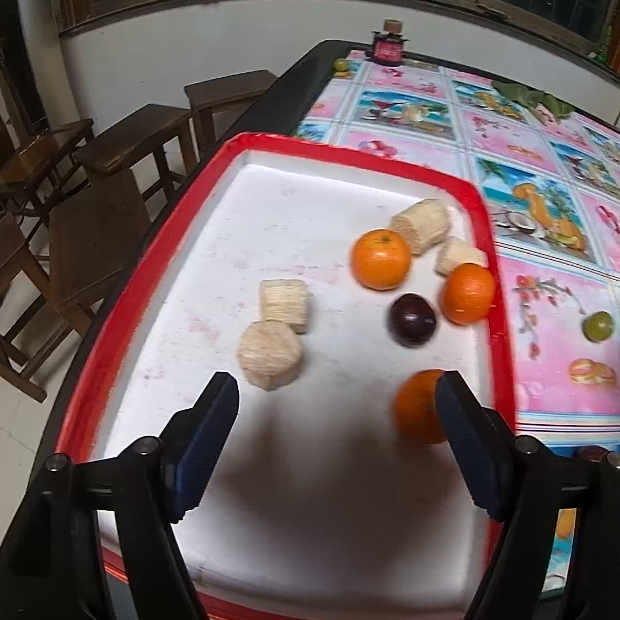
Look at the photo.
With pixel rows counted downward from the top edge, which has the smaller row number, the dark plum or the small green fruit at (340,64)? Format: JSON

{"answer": "the small green fruit"}

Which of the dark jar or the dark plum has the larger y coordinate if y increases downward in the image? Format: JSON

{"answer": "the dark plum"}

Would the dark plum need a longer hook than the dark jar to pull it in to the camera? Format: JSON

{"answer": "no"}

